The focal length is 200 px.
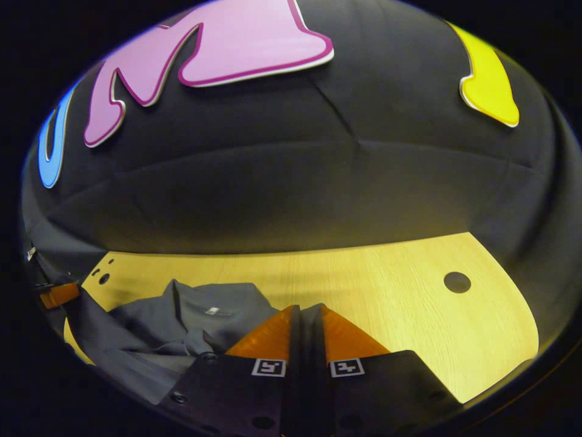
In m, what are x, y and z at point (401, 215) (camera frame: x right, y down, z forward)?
(0.183, -0.007, 0.286)

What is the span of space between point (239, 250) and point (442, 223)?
41.3 centimetres

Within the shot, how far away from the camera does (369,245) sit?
14.33 inches

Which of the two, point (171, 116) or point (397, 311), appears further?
point (397, 311)

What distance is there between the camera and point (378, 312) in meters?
0.23

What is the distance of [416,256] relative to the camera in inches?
12.24

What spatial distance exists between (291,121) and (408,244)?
1.115 feet

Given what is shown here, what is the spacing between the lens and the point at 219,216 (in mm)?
286

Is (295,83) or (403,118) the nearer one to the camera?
(295,83)

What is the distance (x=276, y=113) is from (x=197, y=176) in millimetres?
132

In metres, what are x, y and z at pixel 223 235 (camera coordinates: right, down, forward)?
(-0.118, 0.033, 0.324)

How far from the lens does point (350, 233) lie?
324 millimetres

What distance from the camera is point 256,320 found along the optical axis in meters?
0.24

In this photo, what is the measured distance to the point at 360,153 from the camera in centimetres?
20.7

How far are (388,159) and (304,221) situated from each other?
0.526 feet

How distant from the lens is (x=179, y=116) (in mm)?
161

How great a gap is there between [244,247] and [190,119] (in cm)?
26.5

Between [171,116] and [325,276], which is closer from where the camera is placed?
[171,116]

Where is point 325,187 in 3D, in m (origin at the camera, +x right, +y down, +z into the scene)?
(0.044, -0.046, 0.246)

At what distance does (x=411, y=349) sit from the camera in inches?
6.18

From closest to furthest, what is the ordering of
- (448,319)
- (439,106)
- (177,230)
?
(439,106)
(448,319)
(177,230)

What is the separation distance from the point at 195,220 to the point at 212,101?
20.8cm

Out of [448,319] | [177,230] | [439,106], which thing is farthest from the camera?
[177,230]
